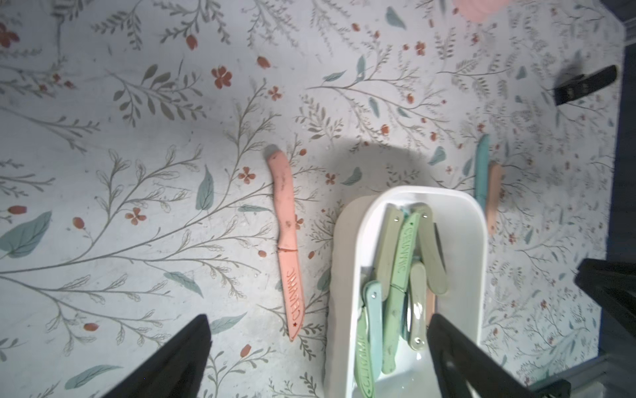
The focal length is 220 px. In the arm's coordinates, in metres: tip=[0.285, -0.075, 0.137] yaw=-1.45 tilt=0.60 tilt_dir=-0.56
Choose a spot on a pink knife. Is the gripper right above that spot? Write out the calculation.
Pink knife: at (287, 248)
Where the gripper would land: (265, 253)
Error right in the picture: about 0.020 m
Error up in the picture: about 0.005 m
Picture right, in the arm's axes = (cos(yaw), sin(yaw)) = (cos(-1.45), sin(-1.45)) = (0.121, -0.993)
Picture up, in the arm's axes = (-sin(yaw), cos(yaw)) = (0.993, 0.121)
Move = error right * picture right + error up * picture up = 0.020 * (0.121, -0.993) + 0.005 * (0.993, 0.121) = (0.007, -0.019) m
Target = tip + move = (0.285, -0.075) + (0.007, -0.019) = (0.292, -0.094) m
Distance to move = sqrt(0.007^2 + (-0.019)^2) = 0.02025 m
Lined up (within 0.02 m)? 0.02025 >= 0.02, so no
